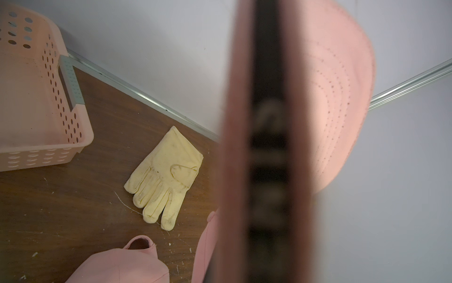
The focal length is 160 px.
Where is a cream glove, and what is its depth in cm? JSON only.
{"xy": [160, 180], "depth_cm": 37.7}
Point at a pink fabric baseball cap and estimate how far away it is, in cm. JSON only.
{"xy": [116, 265], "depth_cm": 21.0}
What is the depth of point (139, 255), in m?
0.242
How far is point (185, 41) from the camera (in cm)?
35.0
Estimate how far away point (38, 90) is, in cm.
27.3
